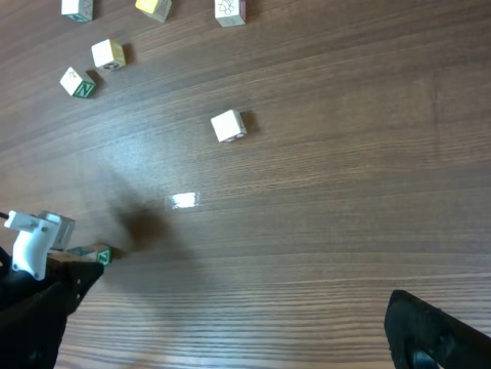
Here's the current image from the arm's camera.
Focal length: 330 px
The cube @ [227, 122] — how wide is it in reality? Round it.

Maybe 4 cm.

